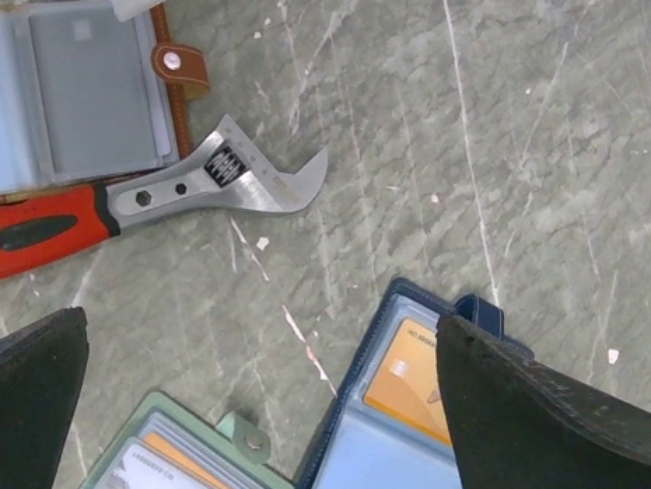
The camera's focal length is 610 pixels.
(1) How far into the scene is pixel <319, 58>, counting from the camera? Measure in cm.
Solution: 36.4 centimetres
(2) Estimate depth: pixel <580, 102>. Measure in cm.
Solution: 41.4 centimetres
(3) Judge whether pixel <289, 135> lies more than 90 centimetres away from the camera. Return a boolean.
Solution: false
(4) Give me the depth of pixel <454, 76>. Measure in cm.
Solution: 38.8 centimetres
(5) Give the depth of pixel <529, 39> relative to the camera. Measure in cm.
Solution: 40.6 centimetres
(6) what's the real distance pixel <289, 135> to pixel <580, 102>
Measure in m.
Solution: 0.201 metres
